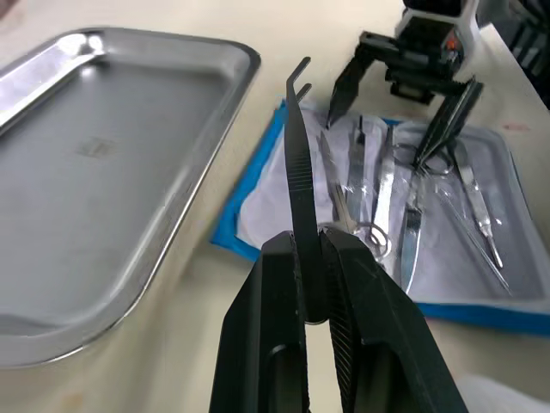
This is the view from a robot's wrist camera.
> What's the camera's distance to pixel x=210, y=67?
Pixel x=210, y=67 is at a depth of 13.6 in.
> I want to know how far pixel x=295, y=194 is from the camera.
The distance between the camera and pixel x=295, y=194 comes out to 4.1 in.
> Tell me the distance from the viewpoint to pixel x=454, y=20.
The distance from the camera to pixel x=454, y=20 is 9.6 in.
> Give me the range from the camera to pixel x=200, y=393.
The photo places pixel x=200, y=393 at a depth of 5.8 in.
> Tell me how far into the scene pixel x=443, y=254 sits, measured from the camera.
The camera is separated from pixel x=443, y=254 by 7.7 in.
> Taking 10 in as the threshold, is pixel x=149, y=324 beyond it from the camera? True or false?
false
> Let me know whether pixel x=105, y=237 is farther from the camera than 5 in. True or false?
true
